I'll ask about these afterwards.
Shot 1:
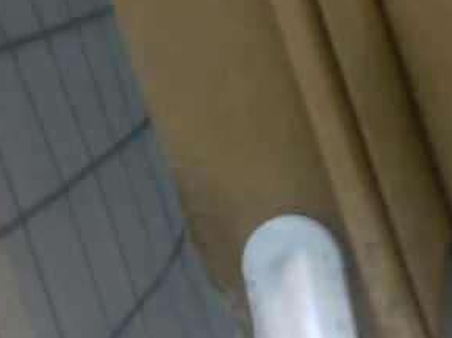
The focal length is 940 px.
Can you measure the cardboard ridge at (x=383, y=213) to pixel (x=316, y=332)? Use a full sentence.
The estimated distance from pixel (x=316, y=332) to the cardboard ridge at (x=383, y=213) is 0.8 in.
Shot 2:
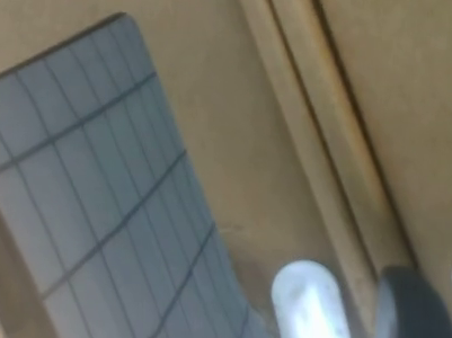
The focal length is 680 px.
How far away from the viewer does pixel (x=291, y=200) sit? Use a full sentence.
The depth of pixel (x=291, y=200) is 5.9 in.
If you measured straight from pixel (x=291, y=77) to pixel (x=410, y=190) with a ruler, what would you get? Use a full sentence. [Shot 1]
Going straight from pixel (x=291, y=77) to pixel (x=410, y=190) covers 0.9 in.
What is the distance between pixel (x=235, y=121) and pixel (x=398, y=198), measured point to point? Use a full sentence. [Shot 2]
The segment joining pixel (x=235, y=121) and pixel (x=398, y=198) has a length of 1.5 in.
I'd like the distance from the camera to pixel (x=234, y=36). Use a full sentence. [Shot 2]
The camera is separated from pixel (x=234, y=36) by 5.8 in.
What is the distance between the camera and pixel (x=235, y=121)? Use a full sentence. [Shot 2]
Measured from the camera, pixel (x=235, y=121) is 6.0 in away.
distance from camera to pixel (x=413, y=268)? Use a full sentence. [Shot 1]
Relative to the camera, pixel (x=413, y=268) sits at a depth of 5.3 in.
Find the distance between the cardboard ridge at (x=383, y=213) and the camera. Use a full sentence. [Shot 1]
The cardboard ridge at (x=383, y=213) sits 5.3 in from the camera.
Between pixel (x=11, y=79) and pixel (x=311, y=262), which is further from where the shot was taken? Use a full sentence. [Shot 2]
Of the pair pixel (x=311, y=262) and pixel (x=11, y=79), the one farther out is pixel (x=11, y=79).
